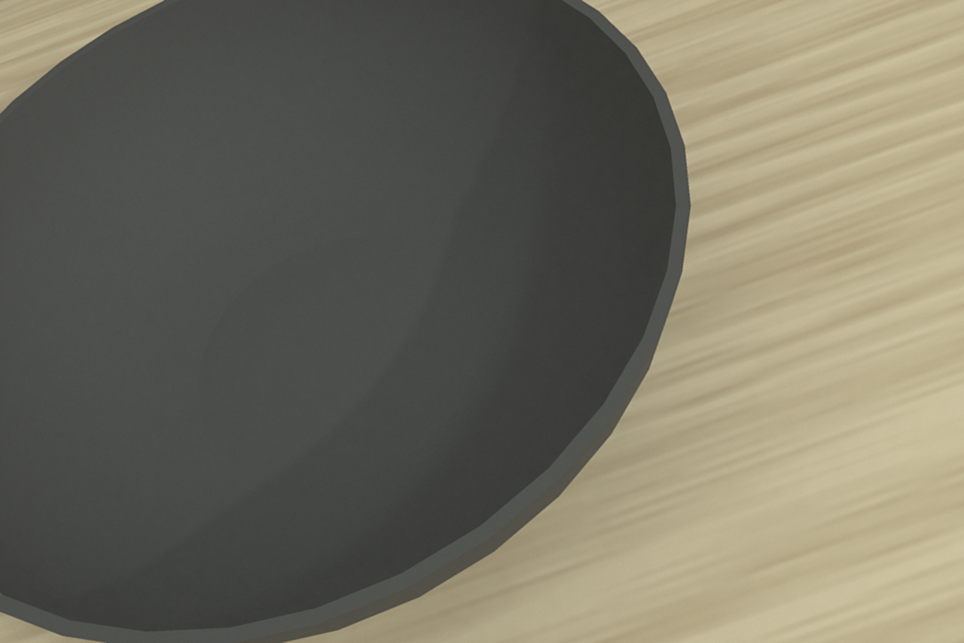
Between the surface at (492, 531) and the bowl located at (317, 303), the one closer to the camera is the surface at (492, 531).
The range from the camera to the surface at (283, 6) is 12.3in.
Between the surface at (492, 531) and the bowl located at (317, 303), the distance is 4.9in.
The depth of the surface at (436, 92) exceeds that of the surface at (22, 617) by 4.1in.
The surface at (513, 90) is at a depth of 11.7in.
